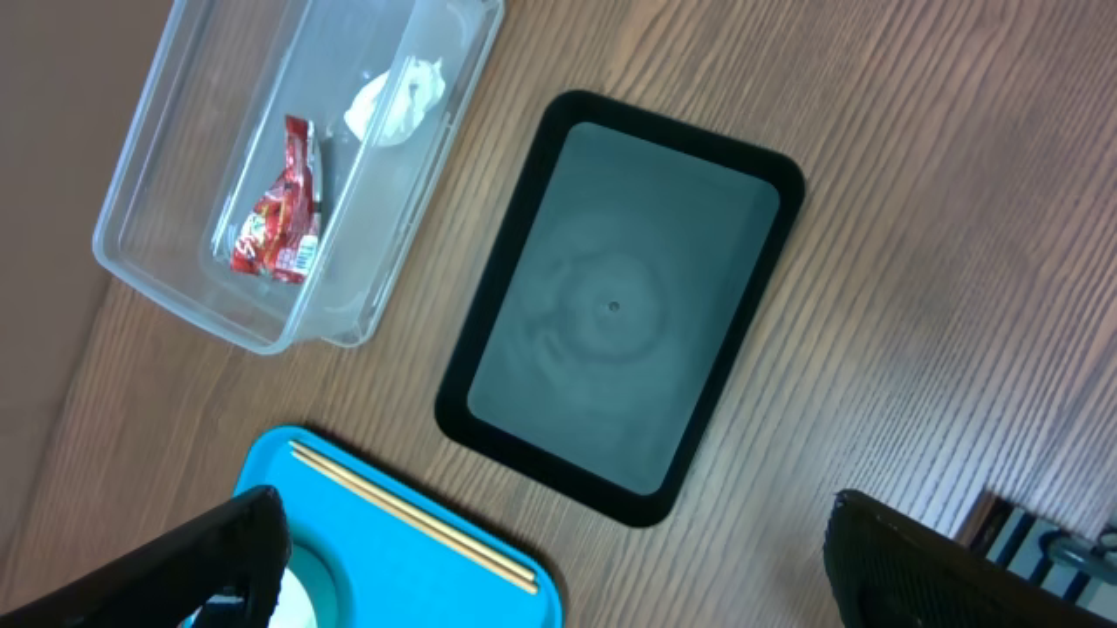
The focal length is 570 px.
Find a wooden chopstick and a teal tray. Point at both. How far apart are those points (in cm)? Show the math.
Wooden chopstick: at (428, 524), depth ≈ 46.0 cm
Teal tray: at (409, 583), depth ≈ 47.1 cm
Difference across the image ≈ 5.7 cm
Depth difference = 47.1 − 46.0 = 1.1 cm
Total distance = √(difference across the image² + depth difference²) = √(5.7² + 1.1²) = 5.8 cm
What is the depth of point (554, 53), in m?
0.441
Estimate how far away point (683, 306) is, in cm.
41.8
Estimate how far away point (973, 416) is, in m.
0.376
